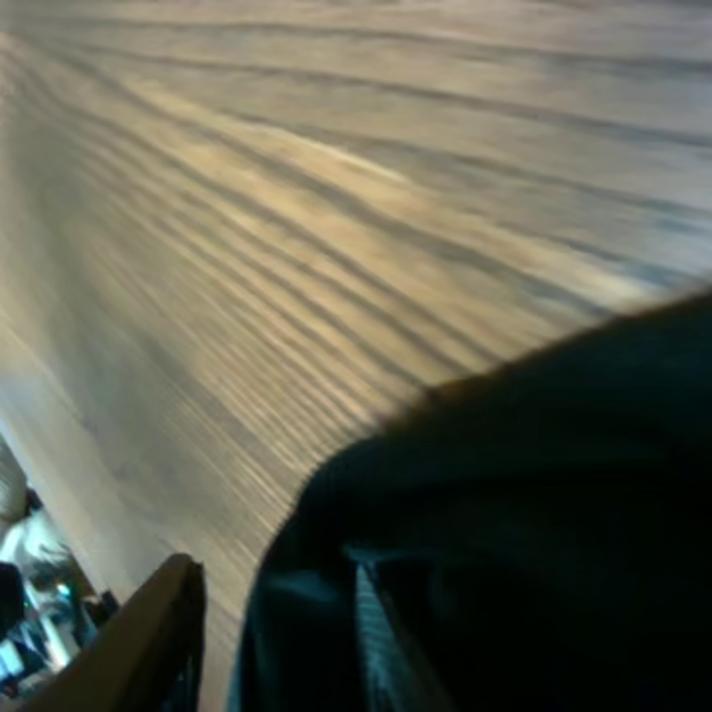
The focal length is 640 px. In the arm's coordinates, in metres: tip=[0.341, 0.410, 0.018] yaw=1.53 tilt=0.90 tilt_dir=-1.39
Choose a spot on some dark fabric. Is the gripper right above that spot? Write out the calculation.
Dark fabric: at (625, 533)
Where the gripper would land: (380, 518)
Error right in the image ≈ 0.032 m
Error up in the image ≈ 0.023 m, ignoring height (the point only appears below the landing spot because of the viewpoint)
Image right, in the arm's axes = (cos(yaw), sin(yaw)) = (cos(1.53), sin(1.53)) = (0.041, 0.999)
Image up, in the arm's axes = (-sin(yaw), cos(yaw)) = (-0.999, 0.041)
Move = error right × image right + error up × image up = 0.032 × (0.041, 0.999) + 0.023 × (-0.999, 0.041) = (-0.022, 0.033) m
Target = tip + move = (0.341, 0.410) + (-0.022, 0.033) = (0.319, 0.443) m
Length of the move = √((-0.022)² + 0.033²) = 0.040 m
Lined up (within 0.02 m)? 0.040 ≥ 0.02, so no
